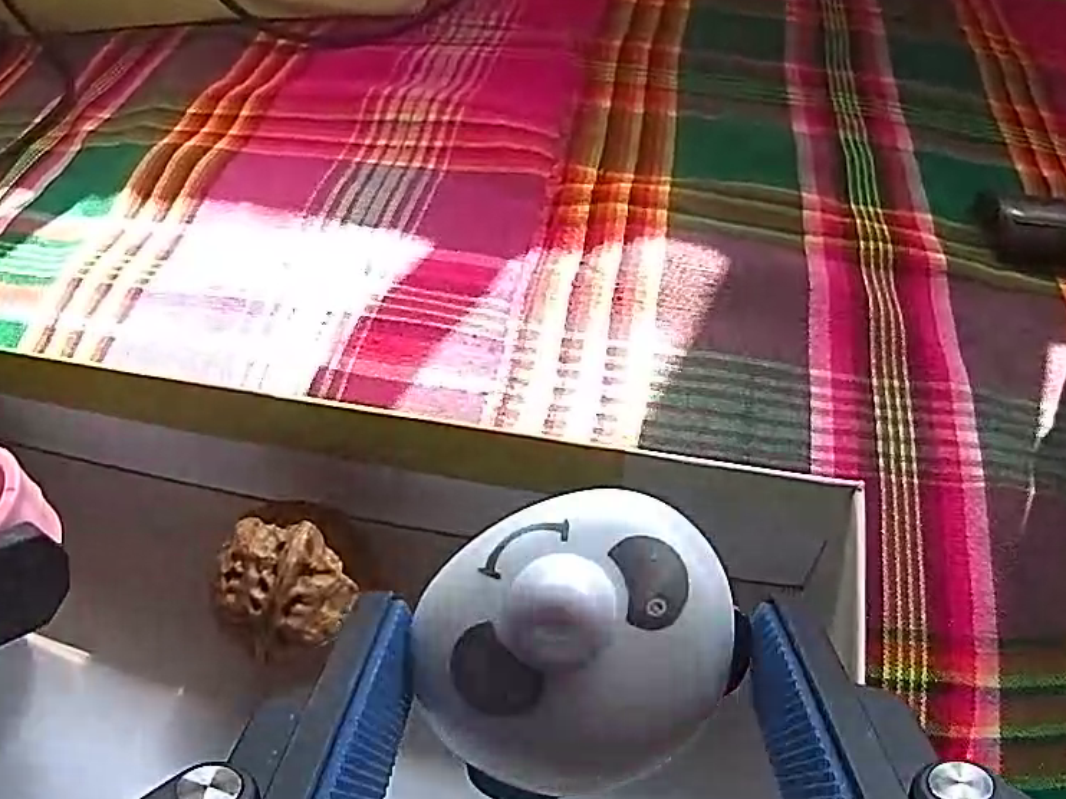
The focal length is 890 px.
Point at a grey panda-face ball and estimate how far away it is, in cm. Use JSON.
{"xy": [566, 638], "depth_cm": 10.7}
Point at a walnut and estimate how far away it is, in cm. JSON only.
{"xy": [288, 594], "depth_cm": 13.5}
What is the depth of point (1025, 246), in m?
0.223
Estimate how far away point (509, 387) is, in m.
0.193
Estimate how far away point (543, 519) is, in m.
0.120
